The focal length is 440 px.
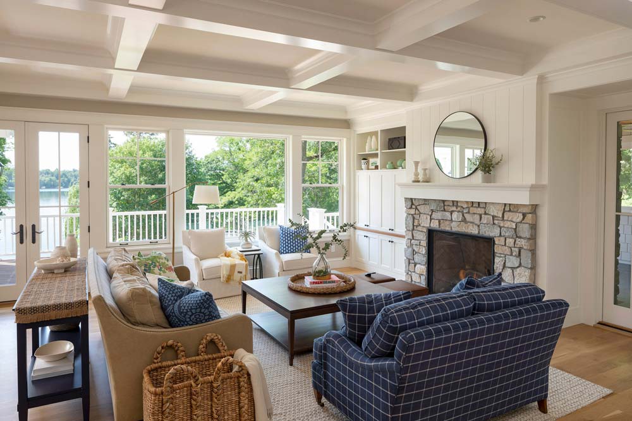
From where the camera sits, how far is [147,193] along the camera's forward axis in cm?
630

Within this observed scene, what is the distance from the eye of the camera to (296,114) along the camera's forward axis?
660cm

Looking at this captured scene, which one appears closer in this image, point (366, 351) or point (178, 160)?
point (366, 351)

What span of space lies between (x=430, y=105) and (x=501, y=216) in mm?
1648

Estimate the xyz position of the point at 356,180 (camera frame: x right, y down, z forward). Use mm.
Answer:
(671, -489, 7320)

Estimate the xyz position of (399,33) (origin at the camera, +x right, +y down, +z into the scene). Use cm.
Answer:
(57, -123, 307)

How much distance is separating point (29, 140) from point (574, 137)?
5.95 metres

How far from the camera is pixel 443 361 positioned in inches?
89.6

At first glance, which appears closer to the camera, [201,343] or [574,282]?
[201,343]

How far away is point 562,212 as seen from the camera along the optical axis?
435cm

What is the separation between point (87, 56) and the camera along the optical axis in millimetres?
3869

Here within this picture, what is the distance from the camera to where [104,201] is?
5609 mm

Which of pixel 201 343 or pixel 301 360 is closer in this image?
pixel 201 343

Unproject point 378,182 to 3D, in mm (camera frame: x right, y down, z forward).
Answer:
(945, -422, 6754)

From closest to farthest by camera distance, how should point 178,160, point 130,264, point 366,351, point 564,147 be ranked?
point 366,351, point 130,264, point 564,147, point 178,160

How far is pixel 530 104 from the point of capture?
4.27 m

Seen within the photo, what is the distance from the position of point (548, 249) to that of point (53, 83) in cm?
557

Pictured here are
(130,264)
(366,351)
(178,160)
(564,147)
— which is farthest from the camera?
(178,160)

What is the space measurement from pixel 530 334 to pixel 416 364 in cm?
85

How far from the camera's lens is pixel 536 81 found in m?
4.19

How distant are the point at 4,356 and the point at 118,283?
5.52ft

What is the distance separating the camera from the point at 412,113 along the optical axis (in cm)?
567

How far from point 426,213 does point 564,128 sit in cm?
180
